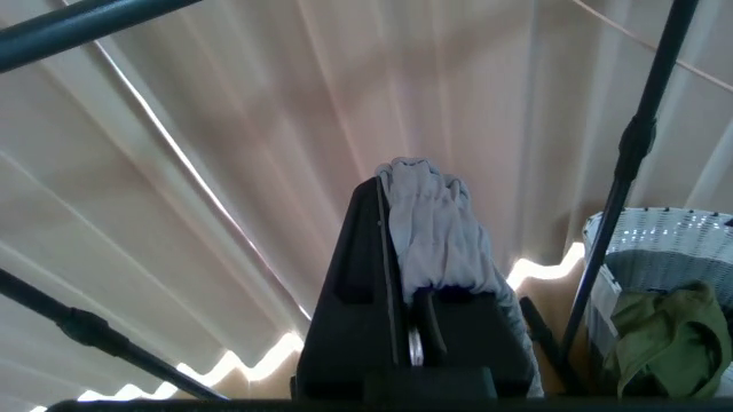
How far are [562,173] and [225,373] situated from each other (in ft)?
3.939

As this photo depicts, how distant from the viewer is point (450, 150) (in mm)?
830

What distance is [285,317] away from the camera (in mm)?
1082

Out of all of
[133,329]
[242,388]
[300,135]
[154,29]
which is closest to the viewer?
[154,29]

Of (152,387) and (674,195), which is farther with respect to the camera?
(152,387)

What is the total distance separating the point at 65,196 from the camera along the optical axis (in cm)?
64.5

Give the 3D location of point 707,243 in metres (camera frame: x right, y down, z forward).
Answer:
(0.713, 0.088, 0.781)

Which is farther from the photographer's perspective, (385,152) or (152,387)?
(152,387)

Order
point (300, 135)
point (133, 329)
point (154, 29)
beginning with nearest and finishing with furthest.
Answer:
point (154, 29), point (300, 135), point (133, 329)

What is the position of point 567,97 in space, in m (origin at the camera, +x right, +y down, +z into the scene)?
(0.416, -0.213, 0.771)

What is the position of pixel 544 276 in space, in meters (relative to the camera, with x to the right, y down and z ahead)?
(0.576, 0.239, 1.202)

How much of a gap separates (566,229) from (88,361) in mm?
1451

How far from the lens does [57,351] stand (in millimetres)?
1035

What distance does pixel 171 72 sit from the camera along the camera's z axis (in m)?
0.556

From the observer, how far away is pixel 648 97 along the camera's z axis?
1.398ft

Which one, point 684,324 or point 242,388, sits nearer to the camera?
point 684,324

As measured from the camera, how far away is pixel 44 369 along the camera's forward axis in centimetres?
109.6

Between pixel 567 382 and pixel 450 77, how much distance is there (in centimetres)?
85.5

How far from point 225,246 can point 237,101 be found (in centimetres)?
38.5

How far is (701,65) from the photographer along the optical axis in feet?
2.539

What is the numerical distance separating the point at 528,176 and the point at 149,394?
1395 mm

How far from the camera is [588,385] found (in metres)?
0.978

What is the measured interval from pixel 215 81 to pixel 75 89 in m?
0.207
